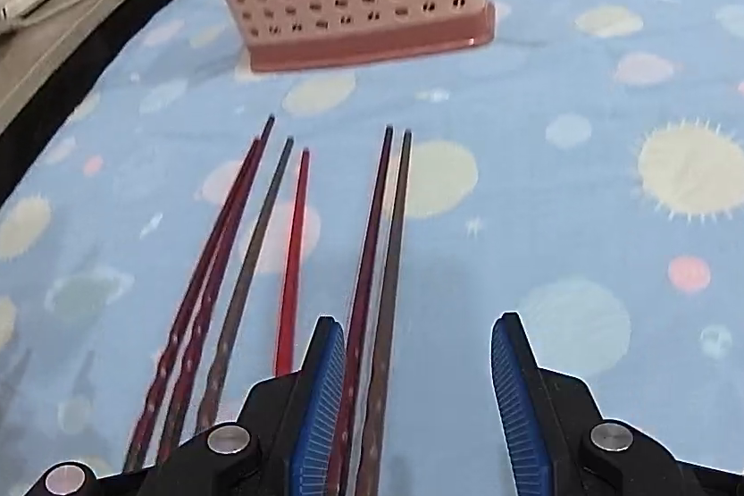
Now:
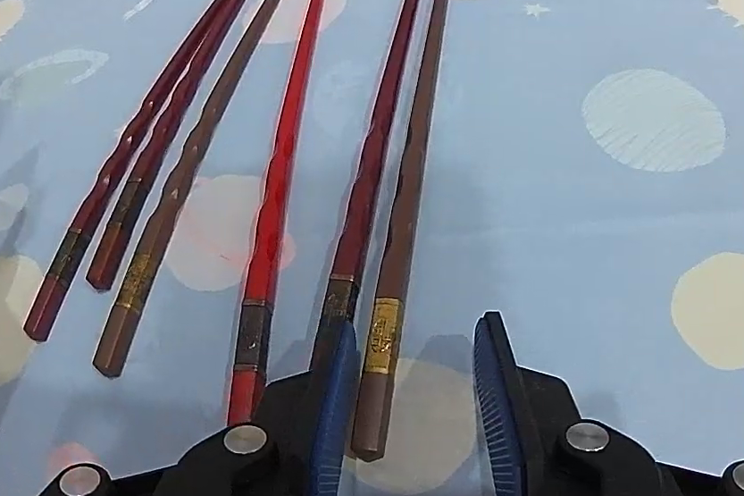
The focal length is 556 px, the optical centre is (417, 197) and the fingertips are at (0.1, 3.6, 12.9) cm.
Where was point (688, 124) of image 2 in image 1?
[598, 334]
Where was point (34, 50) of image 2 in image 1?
[67, 262]
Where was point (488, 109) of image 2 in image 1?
[433, 341]
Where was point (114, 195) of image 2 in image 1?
[159, 420]
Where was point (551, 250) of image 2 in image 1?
[481, 465]
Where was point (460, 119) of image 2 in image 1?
[413, 361]
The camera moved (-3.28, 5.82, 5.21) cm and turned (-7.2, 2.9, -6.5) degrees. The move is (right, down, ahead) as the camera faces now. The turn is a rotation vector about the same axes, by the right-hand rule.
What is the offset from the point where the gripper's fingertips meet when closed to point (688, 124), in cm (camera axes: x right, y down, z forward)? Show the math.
Match in image 1: (598, 334)
Lens distortion: too large to triangulate
Depth by eye: about 16.7 cm
Right of the camera: about 9.0 cm
Down from the camera: about -2.4 cm
From the fingertips = (right, down, depth) - fingertips = (9.0, -2.4, 16.7) - (0.1, 3.6, 12.9) = (8.9, -6.0, 3.8) cm
Would the fingertips close on that exact spot? no
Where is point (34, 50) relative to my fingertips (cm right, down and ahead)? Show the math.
Match in image 1: (67, 262)
Lens distortion: too large to triangulate
Depth by eye: about 24.5 cm
Right of the camera: about -21.1 cm
Down from the camera: about -8.1 cm
From the fingertips = (right, down, depth) - fingertips = (-21.1, -8.1, 24.5) - (0.1, 3.6, 12.9) = (-21.2, -11.7, 11.6) cm
Would the fingertips close on that exact spot? no
